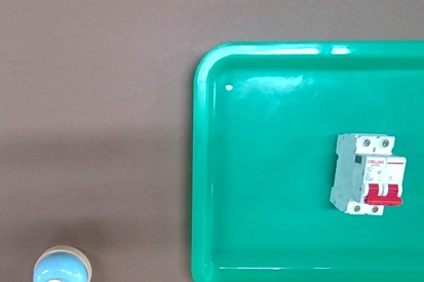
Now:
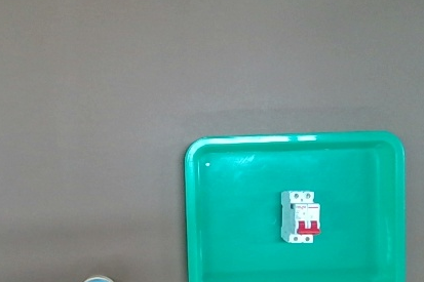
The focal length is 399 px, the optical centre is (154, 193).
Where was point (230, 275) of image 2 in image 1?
[251, 252]
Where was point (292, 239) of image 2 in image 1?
[351, 208]
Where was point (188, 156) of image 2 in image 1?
[199, 74]
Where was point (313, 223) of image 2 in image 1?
[392, 187]
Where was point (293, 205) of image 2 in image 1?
[361, 158]
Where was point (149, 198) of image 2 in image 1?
[137, 137]
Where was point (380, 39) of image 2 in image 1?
out of view
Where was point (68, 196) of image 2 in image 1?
[16, 130]
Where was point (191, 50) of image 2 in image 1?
out of view
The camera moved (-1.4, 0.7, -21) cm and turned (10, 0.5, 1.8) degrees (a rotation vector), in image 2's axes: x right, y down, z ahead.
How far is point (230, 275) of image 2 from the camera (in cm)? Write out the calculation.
Match in image 1: (251, 252)
Lens distortion: small
Without the rotation = (251, 252) rotated by (-10, -0.5, -1.8) degrees = (254, 322)
Disparity in y = 322 - 275 = 47 px
Pixels from centre = 322 - 193 = 129 px
Depth = (focal length * move down - pixels from centre * move ahead) / disparity = (399 * 0.7 - 129 * (-21)) / 47 = (279.3 - (-2709)) / 47 = 2988.3 / 47 = 63.6 cm
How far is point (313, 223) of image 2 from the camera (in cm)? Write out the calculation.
Match in image 1: (392, 187)
Lens distortion: small
Without the rotation = (392, 187) rotated by (-10, -0.5, -1.8) degrees = (391, 249)
Disparity in x = 391 - 313 = 78 px
Pixels from centre = 391 - 154 = 237 px
Depth = (focal length * move right - pixels from centre * move ahead) / disparity = (399 * (-1.4) - 237 * (-21)) / 78 = (-558.6 - (-4977)) / 78 = 4418.4 / 78 = 56.6 cm
